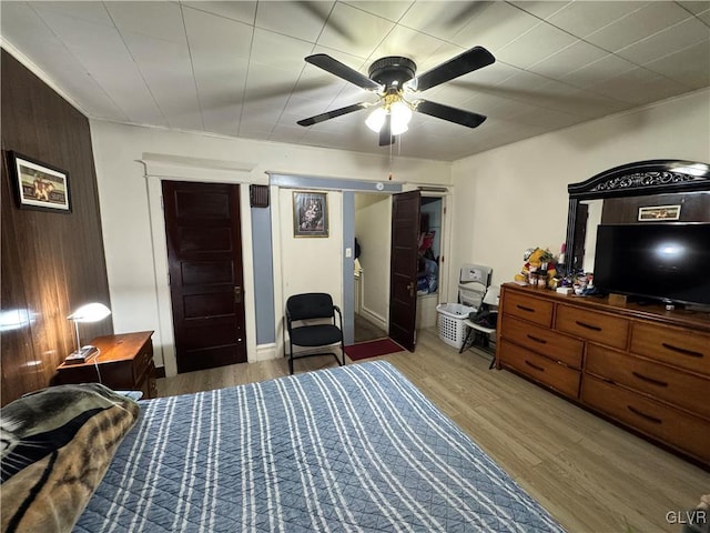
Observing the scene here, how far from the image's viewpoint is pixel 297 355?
3.33m

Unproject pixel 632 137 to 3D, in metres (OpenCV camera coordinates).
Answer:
(2.29, -1.06, 2.29)

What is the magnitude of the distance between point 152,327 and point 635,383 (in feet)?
13.4

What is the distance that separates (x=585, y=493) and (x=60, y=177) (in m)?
3.81

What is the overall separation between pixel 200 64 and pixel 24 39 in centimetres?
78

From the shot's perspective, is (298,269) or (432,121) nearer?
(432,121)

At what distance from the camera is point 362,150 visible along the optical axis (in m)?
3.36

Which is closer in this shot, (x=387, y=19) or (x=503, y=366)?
(x=387, y=19)

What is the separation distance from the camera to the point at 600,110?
7.45 feet

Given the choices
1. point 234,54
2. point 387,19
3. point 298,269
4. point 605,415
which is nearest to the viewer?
point 387,19

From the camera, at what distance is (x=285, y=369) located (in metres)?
3.07

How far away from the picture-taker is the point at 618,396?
206cm

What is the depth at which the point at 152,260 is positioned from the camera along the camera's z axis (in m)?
2.70

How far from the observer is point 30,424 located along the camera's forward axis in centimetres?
93

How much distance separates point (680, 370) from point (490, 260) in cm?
199

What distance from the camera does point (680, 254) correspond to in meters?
1.94

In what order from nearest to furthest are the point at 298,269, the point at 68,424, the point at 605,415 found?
1. the point at 68,424
2. the point at 605,415
3. the point at 298,269

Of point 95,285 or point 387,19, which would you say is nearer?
point 387,19

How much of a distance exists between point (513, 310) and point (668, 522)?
1.63 metres

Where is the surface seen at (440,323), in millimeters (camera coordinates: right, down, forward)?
(1169, 777, 3775)

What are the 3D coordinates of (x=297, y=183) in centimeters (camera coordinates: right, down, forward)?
(-65, -94, 317)

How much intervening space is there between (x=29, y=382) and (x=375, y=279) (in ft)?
12.1

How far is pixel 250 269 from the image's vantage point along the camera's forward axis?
3061 millimetres
